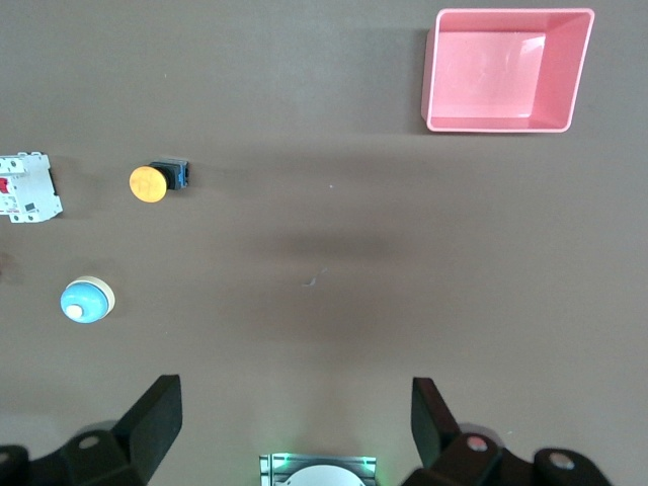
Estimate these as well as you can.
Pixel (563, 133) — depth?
~460 mm.
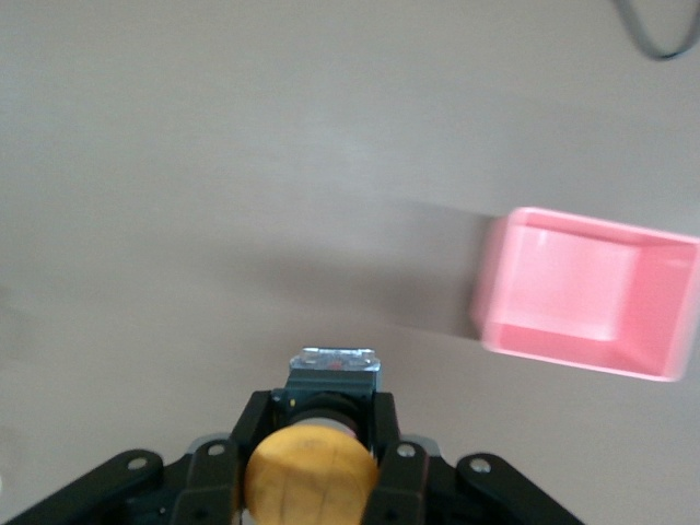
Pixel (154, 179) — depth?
~368 mm.
